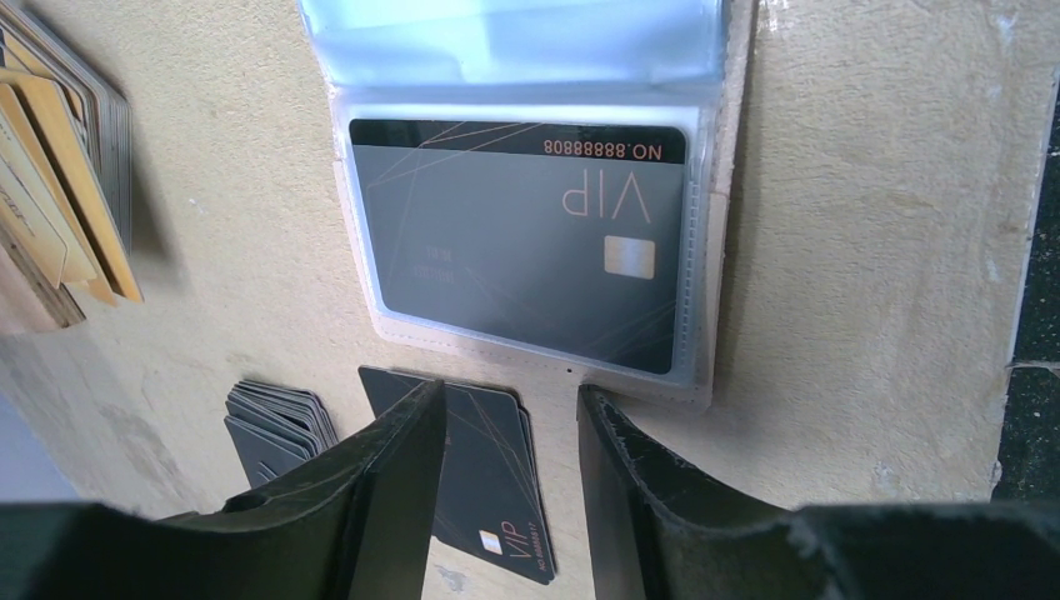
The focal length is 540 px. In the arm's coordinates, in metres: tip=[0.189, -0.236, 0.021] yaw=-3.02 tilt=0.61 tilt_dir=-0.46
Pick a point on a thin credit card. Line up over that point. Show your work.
Thin credit card: pixel (524, 213)
Going straight down, the gripper lands at: (531, 370)
Error right in the image ≈ 0.004 m
Error up in the image ≈ 0.053 m
Image right, in the arm's axes = (cos(yaw), sin(yaw)) = (cos(-3.02), sin(-3.02)) = (-0.993, -0.121)
Image up, in the arm's axes = (-sin(yaw), cos(yaw)) = (0.121, -0.993)
Move = error right * image right + error up * image up = 0.004 * (-0.993, -0.121) + 0.053 * (0.121, -0.993) = (0.002, -0.053) m
New position = tip + move = (0.189, -0.236) + (0.002, -0.053) = (0.191, -0.289) m
Distance to move = sqrt(0.002^2 + (-0.053)^2) = 0.053 m
Lined up before moving (within 0.02 m)? 0.053 >= 0.02, so no
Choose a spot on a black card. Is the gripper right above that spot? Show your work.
Black card: pixel (491, 524)
Going straight down, the gripper lands at: (531, 370)
Error right in the image ≈ -0.016 m
Error up in the image ≈ -0.077 m
Image right, in the arm's axes = (cos(yaw), sin(yaw)) = (cos(-3.02), sin(-3.02)) = (-0.993, -0.121)
Image up, in the arm's axes = (-sin(yaw), cos(yaw)) = (0.121, -0.993)
Move = error right * image right + error up * image up = -0.016 * (-0.993, -0.121) + (-0.077) * (0.121, -0.993) = (0.007, 0.078) m
New position = tip + move = (0.189, -0.236) + (0.007, 0.078) = (0.196, -0.158) m
Distance to move = sqrt(0.007^2 + 0.078^2) = 0.078 m
Lined up (within 0.02 m)? 0.078 >= 0.02, so no
